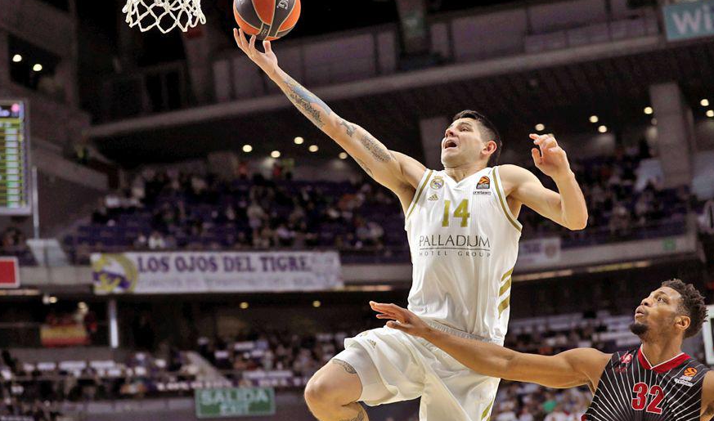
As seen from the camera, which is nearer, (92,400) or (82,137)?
(92,400)

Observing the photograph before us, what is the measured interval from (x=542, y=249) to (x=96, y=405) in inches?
489

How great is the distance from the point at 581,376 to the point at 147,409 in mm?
18320

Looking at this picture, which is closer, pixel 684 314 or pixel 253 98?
pixel 684 314

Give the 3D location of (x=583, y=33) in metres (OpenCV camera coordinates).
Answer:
(5.99, -4.67, 27.64)

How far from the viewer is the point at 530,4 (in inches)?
1142

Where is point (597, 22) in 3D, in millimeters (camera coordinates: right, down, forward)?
(6392, -5001, 27784)

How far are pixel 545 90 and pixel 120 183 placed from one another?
1336 cm

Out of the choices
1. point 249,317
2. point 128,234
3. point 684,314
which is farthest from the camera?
point 249,317

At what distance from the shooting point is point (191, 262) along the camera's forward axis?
85.6 ft

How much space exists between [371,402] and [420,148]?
28358 millimetres

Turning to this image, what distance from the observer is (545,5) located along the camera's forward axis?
94.7 ft

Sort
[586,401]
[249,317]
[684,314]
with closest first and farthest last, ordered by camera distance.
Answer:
[684,314] → [586,401] → [249,317]

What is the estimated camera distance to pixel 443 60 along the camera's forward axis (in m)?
29.0

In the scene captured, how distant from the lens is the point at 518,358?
5.44 meters

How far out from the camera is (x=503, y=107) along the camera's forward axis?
3048cm

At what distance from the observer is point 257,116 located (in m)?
30.4

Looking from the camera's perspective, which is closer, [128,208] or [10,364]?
[10,364]

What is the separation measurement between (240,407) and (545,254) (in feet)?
30.8

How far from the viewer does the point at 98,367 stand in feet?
75.8

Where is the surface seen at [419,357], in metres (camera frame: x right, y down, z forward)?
(0.35, 0.82, 5.82)

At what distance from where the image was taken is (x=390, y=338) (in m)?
5.84

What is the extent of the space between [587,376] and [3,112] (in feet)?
64.9
